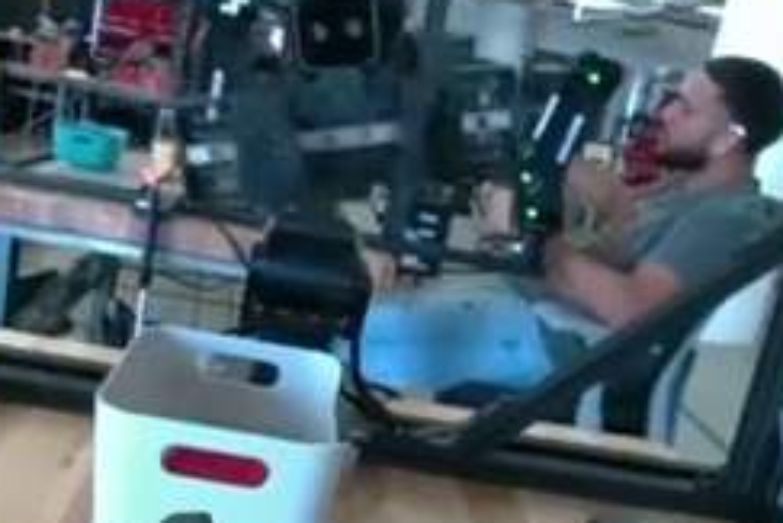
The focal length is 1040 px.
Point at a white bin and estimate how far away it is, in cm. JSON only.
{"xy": [245, 389], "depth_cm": 73.1}
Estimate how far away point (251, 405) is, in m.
0.731
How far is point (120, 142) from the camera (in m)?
2.072
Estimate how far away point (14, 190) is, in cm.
174.4
